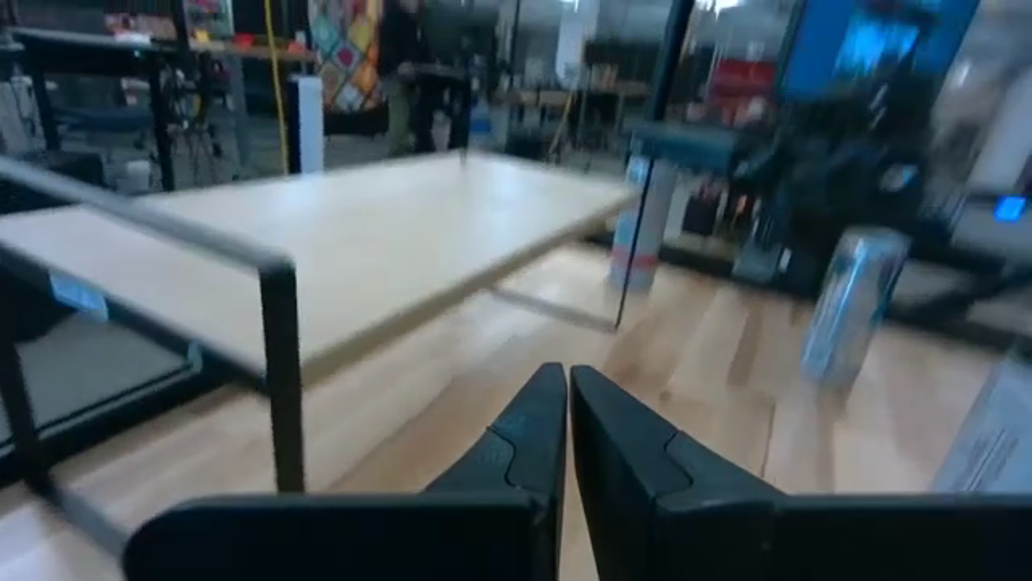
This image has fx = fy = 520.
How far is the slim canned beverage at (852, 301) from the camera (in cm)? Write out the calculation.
Real size ≈ 14.6 cm
Endpoints: (821, 383), (880, 230)
Apparent size = √((880 - 821)² + (383 - 230)²) = 164 px
Depth = focal length · real size / apparent size = 520 · 14.6 / 164 = 46.3 cm
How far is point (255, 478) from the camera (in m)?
0.310
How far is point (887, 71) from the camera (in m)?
0.523
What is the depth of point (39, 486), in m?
0.286
